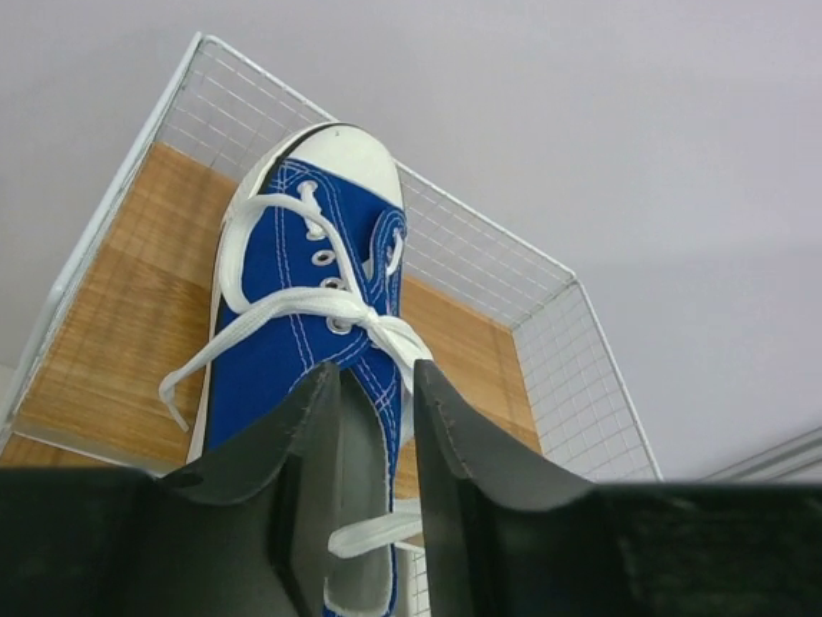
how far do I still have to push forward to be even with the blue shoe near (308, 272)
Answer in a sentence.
In the gripper's forward direction, the gap from the tips to the blue shoe near (308, 272) measures 6.5 cm.
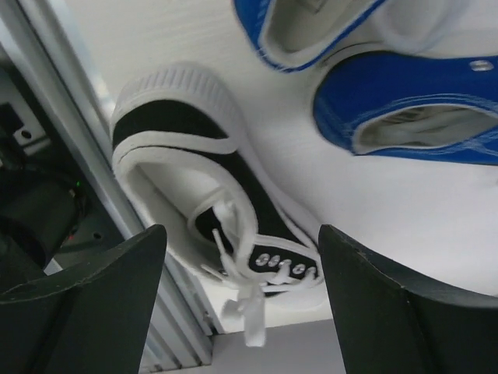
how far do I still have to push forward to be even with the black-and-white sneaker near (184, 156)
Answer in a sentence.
In the gripper's forward direction, the gap from the tips to the black-and-white sneaker near (184, 156) measures 2.4 cm.
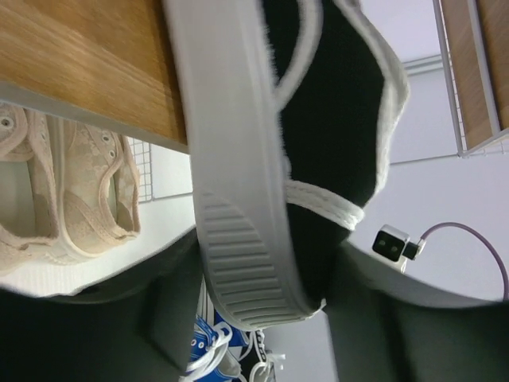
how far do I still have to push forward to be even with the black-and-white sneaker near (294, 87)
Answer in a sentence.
In the gripper's forward direction, the gap from the tips to the black-and-white sneaker near (294, 87) measures 1.0 cm.
